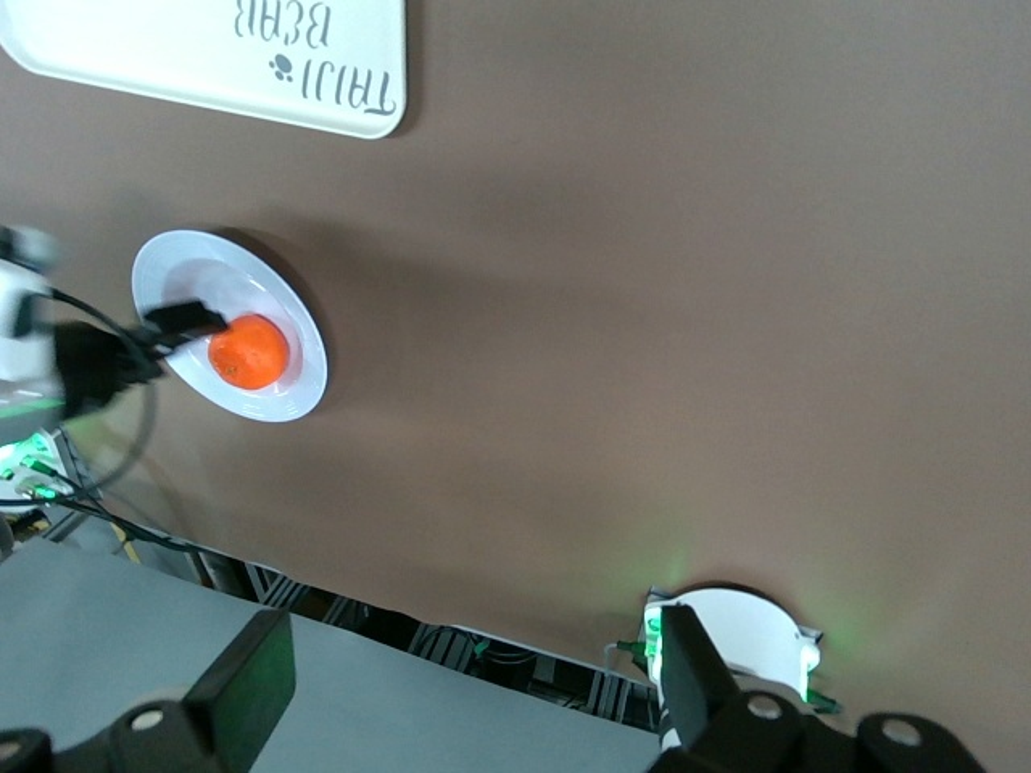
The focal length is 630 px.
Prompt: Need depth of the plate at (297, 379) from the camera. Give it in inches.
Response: 25.1 inches

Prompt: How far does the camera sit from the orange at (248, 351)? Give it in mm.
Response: 603 millimetres

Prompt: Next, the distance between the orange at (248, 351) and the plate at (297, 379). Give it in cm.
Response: 5.6 centimetres

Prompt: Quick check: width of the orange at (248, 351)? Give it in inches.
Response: 3.0 inches

